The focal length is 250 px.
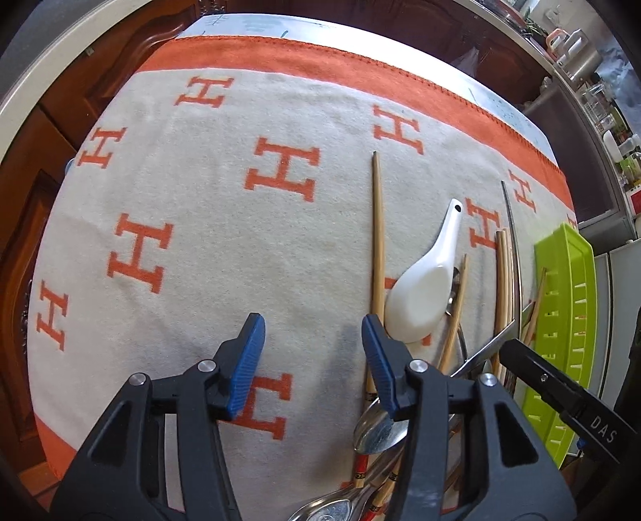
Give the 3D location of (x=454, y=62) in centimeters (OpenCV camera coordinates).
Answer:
(51.5, -69.5, 59.2)

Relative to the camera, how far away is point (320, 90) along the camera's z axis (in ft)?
0.61

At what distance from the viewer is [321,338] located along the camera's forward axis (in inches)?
5.34

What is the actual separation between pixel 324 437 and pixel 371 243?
5.04 inches

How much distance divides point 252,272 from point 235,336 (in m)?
0.04

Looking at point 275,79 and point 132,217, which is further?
point 275,79

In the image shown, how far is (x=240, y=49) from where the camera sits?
7.53 inches

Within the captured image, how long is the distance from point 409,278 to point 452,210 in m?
0.07

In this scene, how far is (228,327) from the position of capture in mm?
129

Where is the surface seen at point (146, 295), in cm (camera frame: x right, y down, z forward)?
(-10.3, 2.7, 12.5)

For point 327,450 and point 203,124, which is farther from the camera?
point 203,124

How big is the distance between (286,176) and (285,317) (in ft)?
0.30

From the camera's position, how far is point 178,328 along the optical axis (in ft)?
0.41

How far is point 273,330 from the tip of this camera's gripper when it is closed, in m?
0.03

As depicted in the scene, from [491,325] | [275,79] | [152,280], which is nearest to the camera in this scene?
[152,280]

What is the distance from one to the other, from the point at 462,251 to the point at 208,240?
0.591ft

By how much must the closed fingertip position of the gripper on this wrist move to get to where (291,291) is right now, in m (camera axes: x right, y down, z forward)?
(-0.012, -0.012, 0.010)

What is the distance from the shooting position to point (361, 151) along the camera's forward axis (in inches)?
6.80

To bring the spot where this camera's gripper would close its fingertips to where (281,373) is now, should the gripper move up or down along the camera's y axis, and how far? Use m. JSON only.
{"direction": "down", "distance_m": 0.034}

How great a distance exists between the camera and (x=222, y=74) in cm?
17.8

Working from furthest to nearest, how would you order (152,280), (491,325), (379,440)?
(491,325)
(152,280)
(379,440)

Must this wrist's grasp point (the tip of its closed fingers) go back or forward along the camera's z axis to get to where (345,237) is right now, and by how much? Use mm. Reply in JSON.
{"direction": "forward", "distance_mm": 23}

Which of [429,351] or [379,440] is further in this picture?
[429,351]

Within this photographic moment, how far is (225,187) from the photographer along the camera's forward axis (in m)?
0.15

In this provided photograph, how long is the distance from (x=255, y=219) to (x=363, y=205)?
0.07 m

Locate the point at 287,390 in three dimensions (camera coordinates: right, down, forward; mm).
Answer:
(-15, 79, 125)

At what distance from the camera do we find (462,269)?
161 mm
